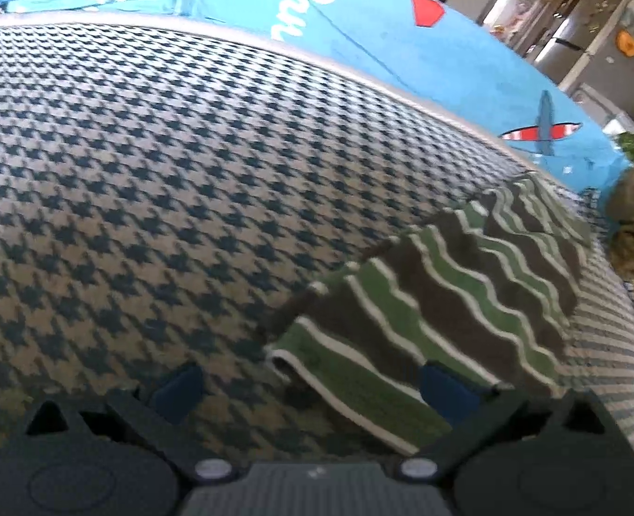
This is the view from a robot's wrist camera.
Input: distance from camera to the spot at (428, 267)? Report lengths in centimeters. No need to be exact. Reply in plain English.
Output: The camera sees the spot at (428, 267) at a depth of 25 cm.
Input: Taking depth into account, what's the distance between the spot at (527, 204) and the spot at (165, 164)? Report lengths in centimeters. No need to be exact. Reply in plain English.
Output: In the real scene, the spot at (527, 204) and the spot at (165, 164) are separated by 39 cm, point to point.
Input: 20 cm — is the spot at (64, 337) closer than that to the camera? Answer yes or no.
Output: yes
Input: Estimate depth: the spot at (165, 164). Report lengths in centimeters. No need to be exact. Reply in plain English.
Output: The spot at (165, 164) has a depth from the camera of 23 cm.
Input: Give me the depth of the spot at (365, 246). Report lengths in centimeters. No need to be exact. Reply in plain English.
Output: The range from the camera to the spot at (365, 246) is 25 cm.
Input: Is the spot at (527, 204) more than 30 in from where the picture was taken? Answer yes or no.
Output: no
